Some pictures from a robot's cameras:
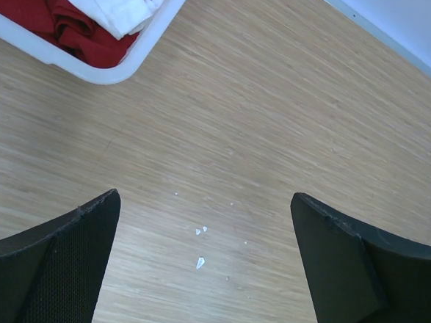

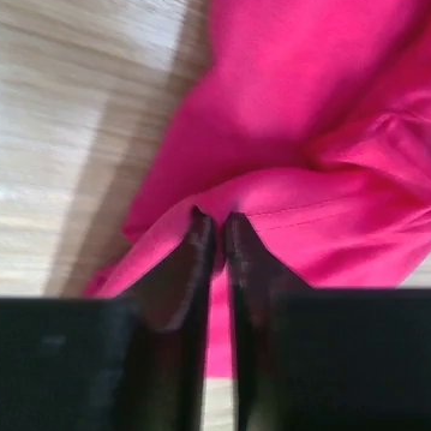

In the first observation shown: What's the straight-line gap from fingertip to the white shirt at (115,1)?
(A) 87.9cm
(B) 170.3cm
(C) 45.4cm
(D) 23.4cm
(D) 23.4cm
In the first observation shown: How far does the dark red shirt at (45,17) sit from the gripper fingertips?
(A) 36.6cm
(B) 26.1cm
(B) 26.1cm
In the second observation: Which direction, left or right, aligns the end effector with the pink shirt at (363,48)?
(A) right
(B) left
(A) right
